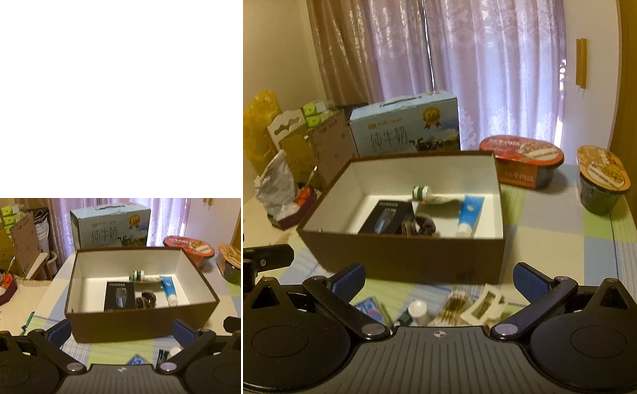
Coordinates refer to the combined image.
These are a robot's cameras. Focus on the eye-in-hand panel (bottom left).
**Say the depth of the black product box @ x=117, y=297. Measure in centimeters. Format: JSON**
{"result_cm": 42.0}

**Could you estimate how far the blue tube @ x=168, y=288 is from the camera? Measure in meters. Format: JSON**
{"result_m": 0.485}

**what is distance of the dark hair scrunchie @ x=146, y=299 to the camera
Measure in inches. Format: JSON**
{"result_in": 17.1}

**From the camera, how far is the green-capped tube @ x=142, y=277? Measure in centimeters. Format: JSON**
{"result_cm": 46.6}

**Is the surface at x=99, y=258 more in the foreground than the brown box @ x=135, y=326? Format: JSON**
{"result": false}

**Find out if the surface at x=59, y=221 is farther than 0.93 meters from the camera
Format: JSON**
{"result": true}

